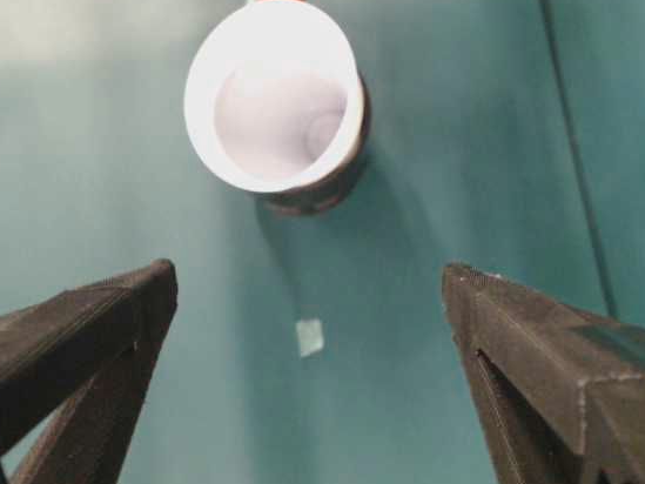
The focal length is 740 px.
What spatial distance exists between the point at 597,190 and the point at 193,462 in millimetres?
251

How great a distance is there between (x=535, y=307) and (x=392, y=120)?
316 mm

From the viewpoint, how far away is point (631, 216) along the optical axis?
1.243 feet

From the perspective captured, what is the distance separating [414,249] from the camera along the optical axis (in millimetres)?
382

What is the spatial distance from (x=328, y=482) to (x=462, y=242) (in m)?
0.140

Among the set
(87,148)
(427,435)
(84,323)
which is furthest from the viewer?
(87,148)

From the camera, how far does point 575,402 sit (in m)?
0.068

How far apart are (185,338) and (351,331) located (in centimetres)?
8.6

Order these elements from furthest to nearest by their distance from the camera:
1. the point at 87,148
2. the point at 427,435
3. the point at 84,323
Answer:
the point at 87,148
the point at 427,435
the point at 84,323

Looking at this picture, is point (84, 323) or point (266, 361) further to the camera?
point (266, 361)

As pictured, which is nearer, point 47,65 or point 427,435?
point 427,435

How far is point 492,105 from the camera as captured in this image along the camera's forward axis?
39.6cm

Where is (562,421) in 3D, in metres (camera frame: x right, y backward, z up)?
(0.024, -0.072, -0.018)

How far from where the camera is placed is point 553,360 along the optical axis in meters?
0.074

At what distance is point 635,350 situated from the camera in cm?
7.3

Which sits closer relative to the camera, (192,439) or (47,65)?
(192,439)

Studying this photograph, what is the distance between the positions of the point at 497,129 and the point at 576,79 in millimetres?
52

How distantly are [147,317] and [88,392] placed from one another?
0.049ft

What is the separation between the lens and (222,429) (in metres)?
0.368

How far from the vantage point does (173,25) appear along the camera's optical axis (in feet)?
1.373

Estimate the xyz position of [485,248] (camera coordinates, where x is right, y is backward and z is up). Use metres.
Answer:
(0.084, -0.380, -0.003)

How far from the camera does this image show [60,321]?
3.27 inches

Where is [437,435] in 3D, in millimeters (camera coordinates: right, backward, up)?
(57, -360, -96)
